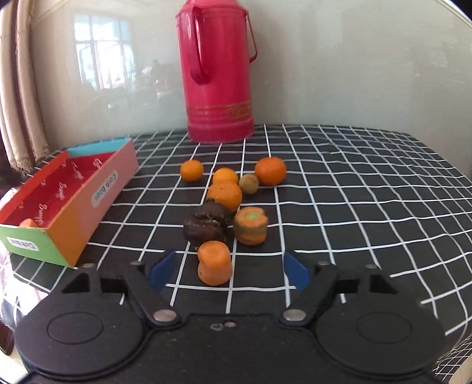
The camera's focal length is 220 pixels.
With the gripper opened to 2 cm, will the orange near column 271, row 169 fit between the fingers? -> Nope.
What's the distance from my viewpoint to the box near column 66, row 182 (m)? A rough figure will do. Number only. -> 0.34
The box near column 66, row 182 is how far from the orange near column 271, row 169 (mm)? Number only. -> 382
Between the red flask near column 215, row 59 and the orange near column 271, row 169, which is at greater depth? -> red flask
